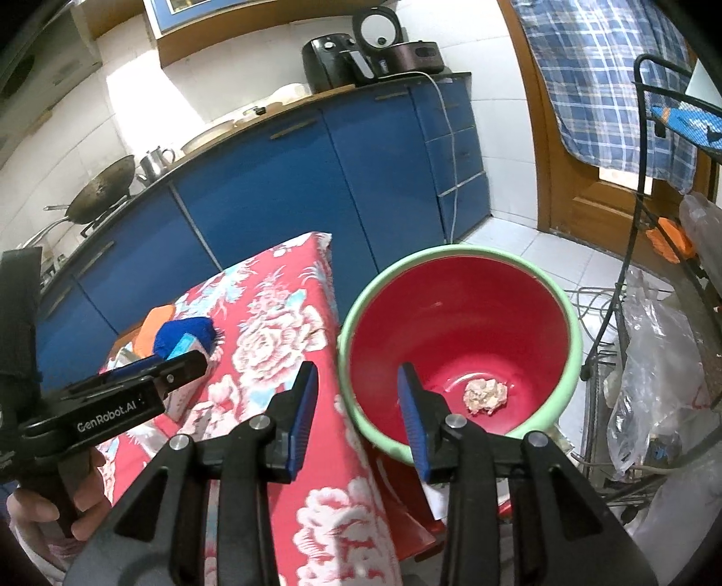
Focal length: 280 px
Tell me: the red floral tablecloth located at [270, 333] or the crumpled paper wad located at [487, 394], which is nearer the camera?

the red floral tablecloth

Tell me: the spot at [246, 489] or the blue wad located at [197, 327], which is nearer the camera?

the spot at [246, 489]

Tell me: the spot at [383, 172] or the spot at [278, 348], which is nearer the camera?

the spot at [278, 348]

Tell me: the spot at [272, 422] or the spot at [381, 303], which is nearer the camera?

the spot at [272, 422]

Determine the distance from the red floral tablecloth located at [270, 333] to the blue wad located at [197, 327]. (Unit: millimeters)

96 millimeters

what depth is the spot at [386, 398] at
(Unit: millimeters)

369 millimeters

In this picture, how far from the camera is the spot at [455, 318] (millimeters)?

385 millimeters

